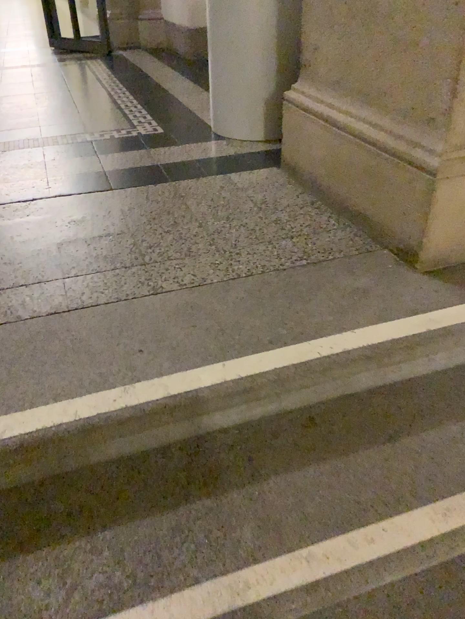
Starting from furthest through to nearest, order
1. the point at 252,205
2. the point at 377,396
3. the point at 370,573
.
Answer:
1. the point at 252,205
2. the point at 377,396
3. the point at 370,573

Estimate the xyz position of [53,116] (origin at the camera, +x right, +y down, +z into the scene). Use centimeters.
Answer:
(-96, -100, 276)

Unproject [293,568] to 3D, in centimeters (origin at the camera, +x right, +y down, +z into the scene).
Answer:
(10, 41, 80)

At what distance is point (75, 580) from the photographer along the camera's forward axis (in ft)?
2.62

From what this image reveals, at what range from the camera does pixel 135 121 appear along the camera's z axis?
2.63m

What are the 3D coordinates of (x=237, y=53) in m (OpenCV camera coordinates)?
(0.02, -0.98, 2.01)

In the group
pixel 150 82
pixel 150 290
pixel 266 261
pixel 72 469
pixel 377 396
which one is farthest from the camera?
pixel 150 82

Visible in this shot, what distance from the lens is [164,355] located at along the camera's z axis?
3.33 ft

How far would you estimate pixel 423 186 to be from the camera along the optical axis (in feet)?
3.78

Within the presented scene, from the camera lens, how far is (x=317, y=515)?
2.89ft

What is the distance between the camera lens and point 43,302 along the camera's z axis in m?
1.19

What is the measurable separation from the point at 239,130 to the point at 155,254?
1.01 m

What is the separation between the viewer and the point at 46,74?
12.6ft

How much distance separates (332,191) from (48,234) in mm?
851

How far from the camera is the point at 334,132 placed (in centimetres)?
148

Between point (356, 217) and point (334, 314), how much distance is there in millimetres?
464

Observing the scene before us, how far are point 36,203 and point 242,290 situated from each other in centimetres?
89

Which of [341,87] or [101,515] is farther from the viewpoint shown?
[341,87]

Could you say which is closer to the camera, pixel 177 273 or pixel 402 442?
pixel 402 442

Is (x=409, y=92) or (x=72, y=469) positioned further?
(x=409, y=92)

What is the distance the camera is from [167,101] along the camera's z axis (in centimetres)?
300

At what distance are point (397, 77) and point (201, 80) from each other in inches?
109

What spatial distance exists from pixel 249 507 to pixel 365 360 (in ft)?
1.18
